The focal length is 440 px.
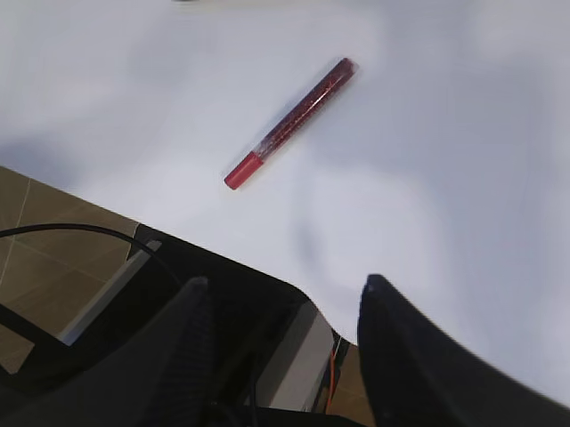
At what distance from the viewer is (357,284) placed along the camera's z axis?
33.5cm

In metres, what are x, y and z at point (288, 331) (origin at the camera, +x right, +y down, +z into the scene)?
(0.002, 0.249, 0.810)

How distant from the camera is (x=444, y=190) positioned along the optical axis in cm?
32.1

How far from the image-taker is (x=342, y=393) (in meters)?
1.221

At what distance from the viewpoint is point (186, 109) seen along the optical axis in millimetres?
355

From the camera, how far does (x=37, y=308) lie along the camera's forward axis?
57.23 inches

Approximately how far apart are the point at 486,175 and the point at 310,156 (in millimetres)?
128

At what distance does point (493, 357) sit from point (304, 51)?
26.6 cm

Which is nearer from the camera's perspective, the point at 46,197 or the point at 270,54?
the point at 270,54

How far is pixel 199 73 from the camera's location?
35.1 cm

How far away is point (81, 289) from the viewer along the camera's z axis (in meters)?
1.421

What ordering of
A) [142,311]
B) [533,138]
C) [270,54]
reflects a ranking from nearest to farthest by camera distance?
[533,138], [270,54], [142,311]

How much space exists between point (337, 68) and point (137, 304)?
0.563m

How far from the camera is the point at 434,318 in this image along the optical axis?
32.6cm

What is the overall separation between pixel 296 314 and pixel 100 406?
32.32 inches

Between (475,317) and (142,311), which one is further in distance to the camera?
(142,311)

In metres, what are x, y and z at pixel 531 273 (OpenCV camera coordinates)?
(0.173, 0.055, 0.312)
